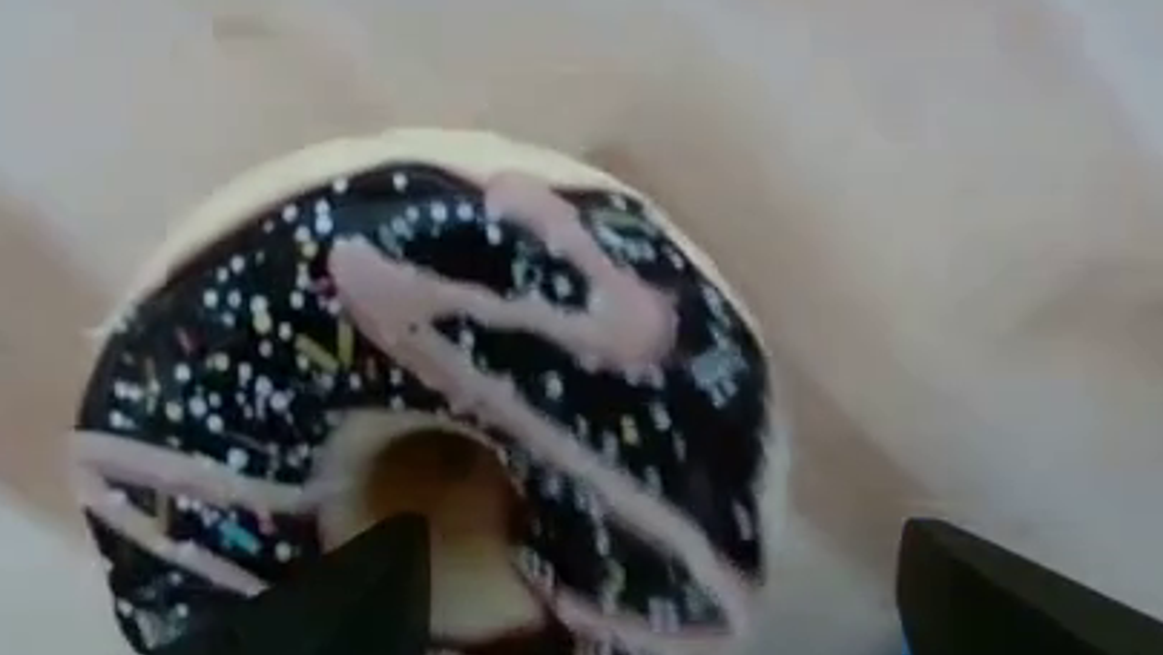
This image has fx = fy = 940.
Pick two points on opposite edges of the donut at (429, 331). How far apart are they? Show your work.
Physical size ≈ 7.9 cm
Opposite edges: (142, 278), (744, 626)
Size in pixels = √((744 - 142)² + (626 - 278)²) = 695 px
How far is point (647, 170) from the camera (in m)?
0.150
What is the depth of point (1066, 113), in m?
0.154
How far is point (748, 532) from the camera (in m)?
0.107
